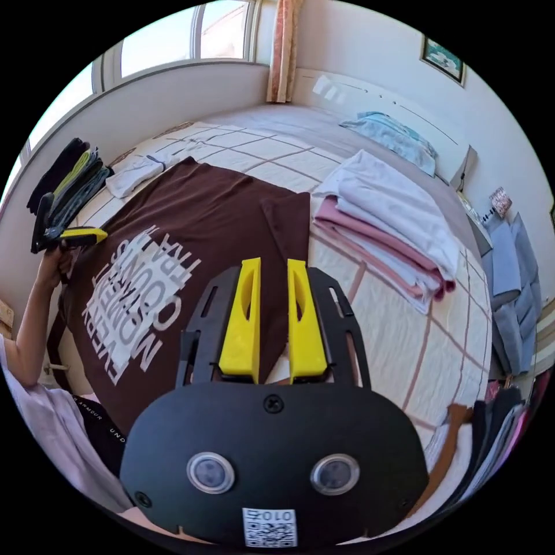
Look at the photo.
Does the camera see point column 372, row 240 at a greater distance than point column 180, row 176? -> no
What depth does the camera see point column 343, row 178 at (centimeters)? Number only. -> 21.1
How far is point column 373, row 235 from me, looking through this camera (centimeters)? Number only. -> 22.0
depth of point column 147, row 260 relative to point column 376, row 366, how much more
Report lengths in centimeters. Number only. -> 3.2
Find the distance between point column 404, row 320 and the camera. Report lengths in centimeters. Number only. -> 23.5
